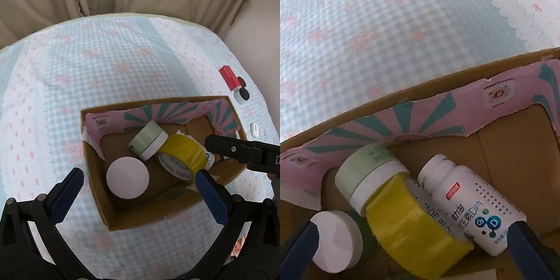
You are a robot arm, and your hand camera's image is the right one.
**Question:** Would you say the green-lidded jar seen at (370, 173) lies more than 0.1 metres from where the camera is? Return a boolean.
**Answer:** True

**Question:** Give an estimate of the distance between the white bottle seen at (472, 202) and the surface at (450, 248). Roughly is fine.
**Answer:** The distance is about 0.05 metres.

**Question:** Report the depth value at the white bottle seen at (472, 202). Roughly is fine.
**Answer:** The depth is 0.18 metres.

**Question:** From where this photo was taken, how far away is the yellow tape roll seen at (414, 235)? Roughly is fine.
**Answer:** It's roughly 0.15 metres from the lens.

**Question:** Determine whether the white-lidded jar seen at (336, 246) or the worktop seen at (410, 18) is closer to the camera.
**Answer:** I'd say the white-lidded jar.

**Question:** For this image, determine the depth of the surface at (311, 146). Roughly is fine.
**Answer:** Estimated at 0.20 metres.

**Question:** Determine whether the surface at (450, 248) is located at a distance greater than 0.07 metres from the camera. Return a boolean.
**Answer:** True

